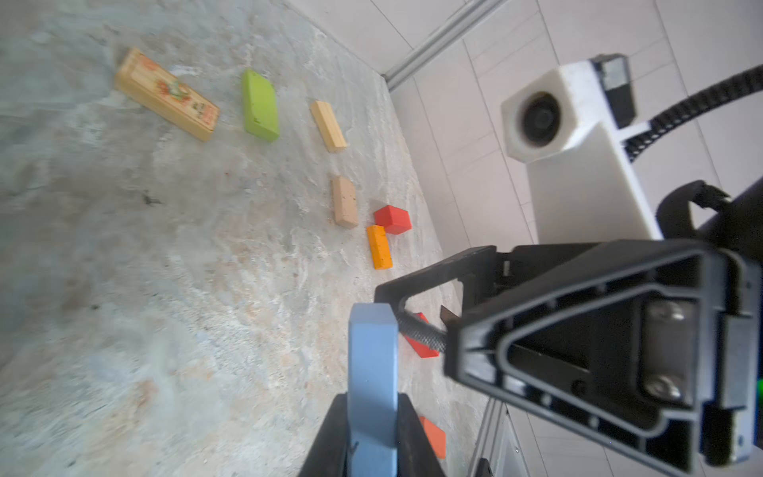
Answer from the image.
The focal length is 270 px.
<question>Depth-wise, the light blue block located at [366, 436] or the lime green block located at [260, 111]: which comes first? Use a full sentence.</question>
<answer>The nearer to the camera, of the light blue block located at [366, 436] and the lime green block located at [260, 111], is the light blue block.</answer>
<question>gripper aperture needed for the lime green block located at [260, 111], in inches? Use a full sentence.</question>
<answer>The lime green block located at [260, 111] measures 1.3 inches across.</answer>
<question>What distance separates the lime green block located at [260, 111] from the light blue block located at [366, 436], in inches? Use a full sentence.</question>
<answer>The actual distance between the lime green block located at [260, 111] and the light blue block located at [366, 436] is close to 11.2 inches.</answer>
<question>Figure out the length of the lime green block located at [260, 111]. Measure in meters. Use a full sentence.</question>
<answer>The actual length of the lime green block located at [260, 111] is close to 0.064 meters.</answer>
